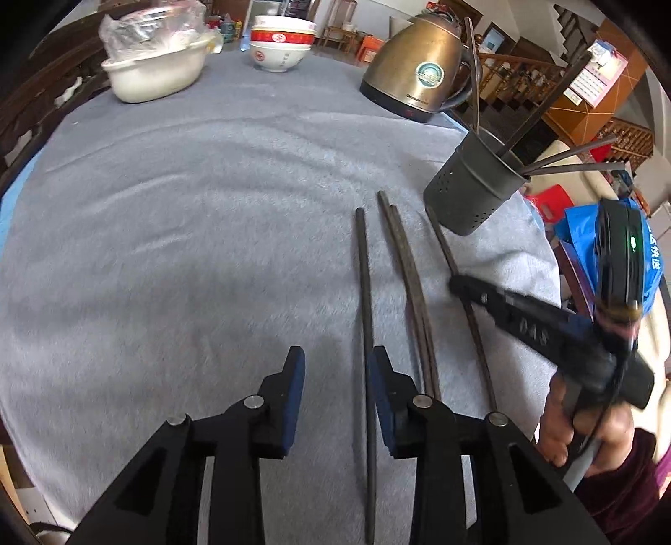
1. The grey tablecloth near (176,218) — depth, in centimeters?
16.6 centimeters
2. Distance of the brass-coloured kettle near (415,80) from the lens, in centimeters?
30.8 centimeters
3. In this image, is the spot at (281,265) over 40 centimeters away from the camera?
No
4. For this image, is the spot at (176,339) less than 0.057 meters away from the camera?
No
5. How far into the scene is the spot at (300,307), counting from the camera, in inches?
6.6 inches
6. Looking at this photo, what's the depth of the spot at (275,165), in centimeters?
22.0 centimeters
